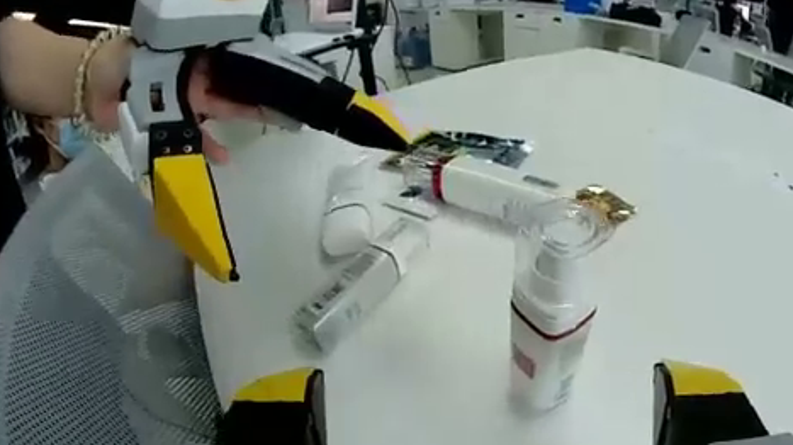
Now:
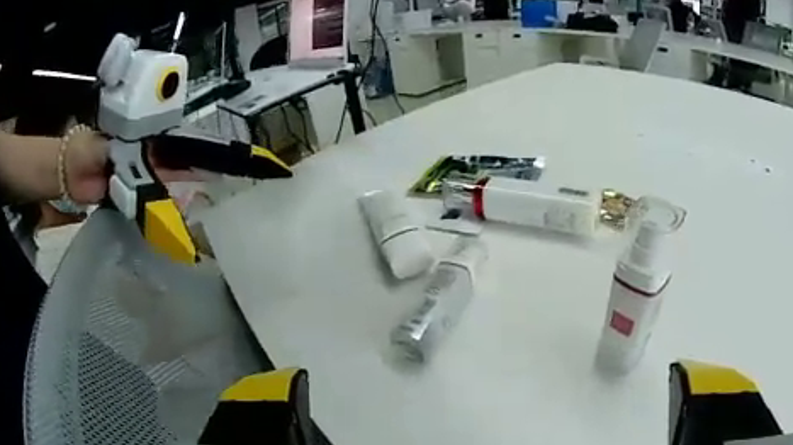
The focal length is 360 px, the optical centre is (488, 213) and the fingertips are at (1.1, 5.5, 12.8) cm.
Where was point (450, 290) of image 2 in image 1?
[363, 278]
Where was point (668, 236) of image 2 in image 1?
[582, 260]
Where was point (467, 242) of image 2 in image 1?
[409, 225]
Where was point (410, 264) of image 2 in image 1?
[341, 241]
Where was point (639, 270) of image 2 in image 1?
[539, 306]
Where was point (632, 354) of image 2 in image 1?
[542, 397]
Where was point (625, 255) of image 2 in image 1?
[524, 282]
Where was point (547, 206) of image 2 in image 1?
[508, 196]
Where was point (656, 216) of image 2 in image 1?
[566, 234]
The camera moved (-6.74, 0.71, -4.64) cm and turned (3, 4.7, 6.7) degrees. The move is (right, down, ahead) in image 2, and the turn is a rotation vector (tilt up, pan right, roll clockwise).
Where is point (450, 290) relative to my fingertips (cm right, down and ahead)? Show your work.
In image 1: (363, 278)
Lens distortion: small
Corrected for the turn = (363, 278) rotated by (-3, -4.7, -6.7) degrees = (337, 317)
Parallax in x = 337 - 450 = -113 px
Pixels from centre = 337 - 488 = -151 px
Depth = (focal length * move right - pixels from centre * move ahead) / parallax = (360 * (-6.74) - (-151) * (-4.64)) / (-113) = (-2426.4 - 700.64) / (-113) = -3127.04 / (-113) = 27.7 cm
Right of the camera = (x - centre x) * depth / focal length = (450 - 488) * 27.7 / 360 = -2.9 cm
Down from the camera = (y - centre y) * depth / focal length = (290 - 213) * 27.7 / 360 = 5.9 cm
Offset = (right, down, depth) - fingertips = (-2.9, 5.9, 27.7) - (1.1, 5.5, 12.8) = (-4.0, 0.4, 14.9) cm
Would the fingertips close on that exact spot? no
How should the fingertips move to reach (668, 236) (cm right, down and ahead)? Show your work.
In image 1: (582, 260)
Lens distortion: too large to triangulate
Depth ≈ 16.0 cm
Right of the camera ≈ 8.8 cm
Down from the camera ≈ 1.1 cm
Offset = (right, down, depth) - fingertips = (8.8, 1.1, 16.0) - (1.1, 5.5, 12.8) = (7.7, -4.4, 3.2) cm
Would the fingertips close on that exact spot? no
